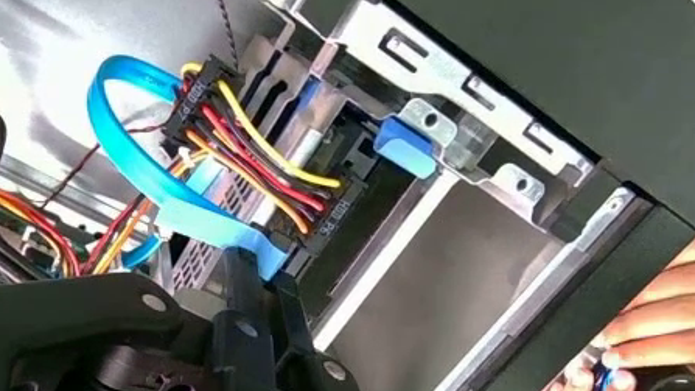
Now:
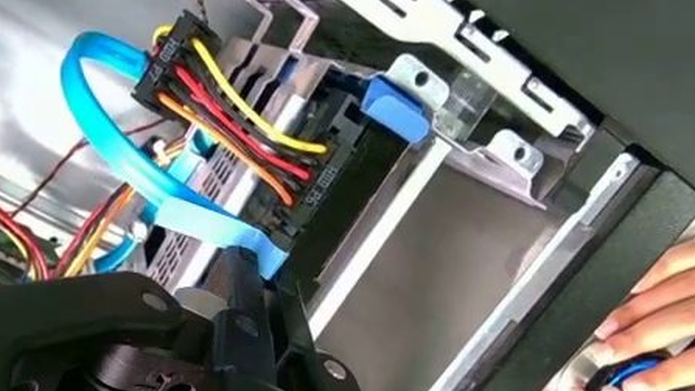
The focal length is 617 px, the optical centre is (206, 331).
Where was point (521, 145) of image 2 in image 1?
[524, 177]
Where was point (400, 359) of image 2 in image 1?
[408, 354]
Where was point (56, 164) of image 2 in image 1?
[84, 156]
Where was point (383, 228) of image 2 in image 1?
[391, 249]
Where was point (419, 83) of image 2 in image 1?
[428, 123]
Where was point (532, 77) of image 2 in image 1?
[534, 122]
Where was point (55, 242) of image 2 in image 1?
[84, 229]
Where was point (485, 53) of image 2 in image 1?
[490, 102]
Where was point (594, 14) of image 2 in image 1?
[594, 69]
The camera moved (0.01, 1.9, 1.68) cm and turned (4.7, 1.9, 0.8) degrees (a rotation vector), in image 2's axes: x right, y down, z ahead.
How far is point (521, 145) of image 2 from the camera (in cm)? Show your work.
In image 1: (524, 177)
Lens distortion: small
Corrected for the turn = (524, 177) rotated by (-4.7, -1.9, -0.8) degrees = (492, 228)
Shift in y = 228 - 145 = 83 px
Pixels from centre = 228 - 331 = -103 px
Depth = (focal length * move down - pixels from centre * move ahead) / shift = (617 * 1.9 - (-103) * 1.68) / 83 = (1172.3 - (-173.04)) / 83 = 1345.34 / 83 = 16.2 cm
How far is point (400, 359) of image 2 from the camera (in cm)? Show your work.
In image 1: (408, 354)
Lens distortion: small
Corrected for the turn = (408, 354) rotated by (-4.7, -1.9, -0.8) degrees = (387, 402)
Shift in y = 402 - 359 = 43 px
Pixels from centre = 402 - 331 = 71 px
Depth = (focal length * move down - pixels from centre * move ahead) / shift = (617 * 1.9 - 71 * 1.68) / 43 = (1172.3 - 119.28) / 43 = 1053.02 / 43 = 24.5 cm
